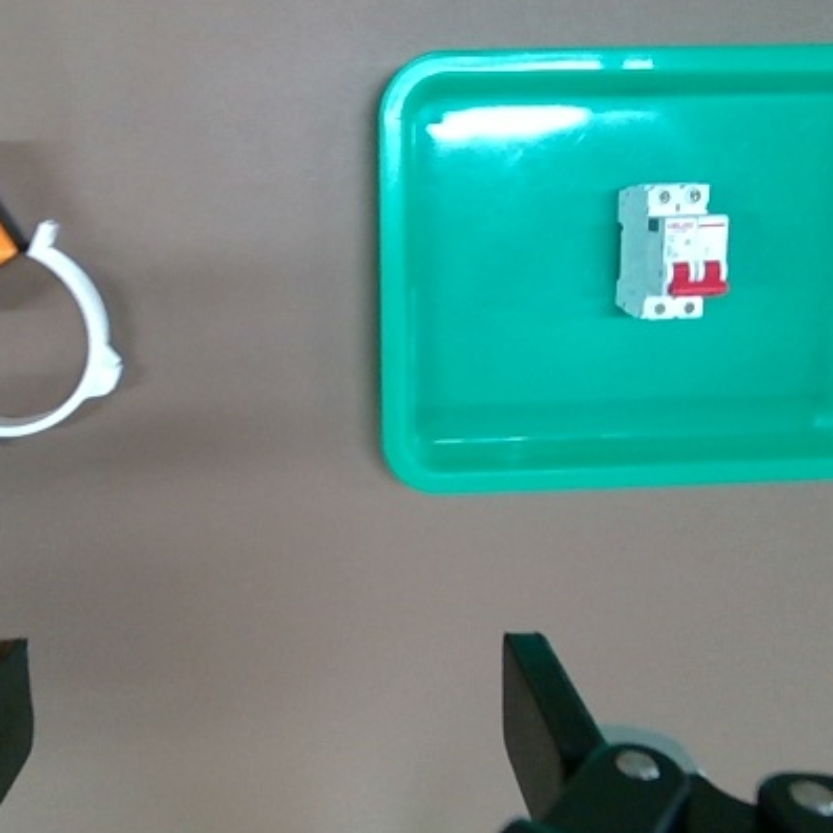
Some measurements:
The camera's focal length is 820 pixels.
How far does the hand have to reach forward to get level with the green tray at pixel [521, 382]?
approx. 36 cm
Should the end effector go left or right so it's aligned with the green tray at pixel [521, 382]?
right
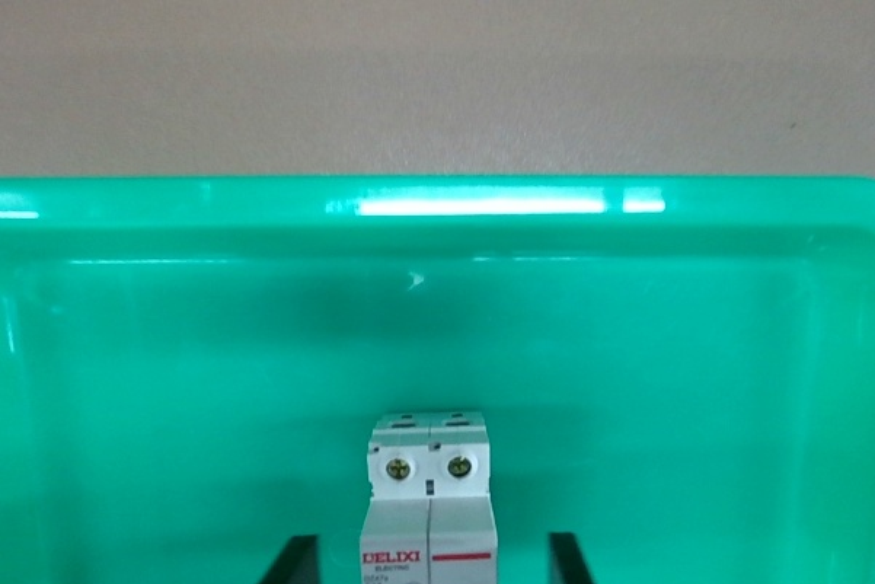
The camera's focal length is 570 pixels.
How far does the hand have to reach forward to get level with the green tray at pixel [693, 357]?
approx. 5 cm
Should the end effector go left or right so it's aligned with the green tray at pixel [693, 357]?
right
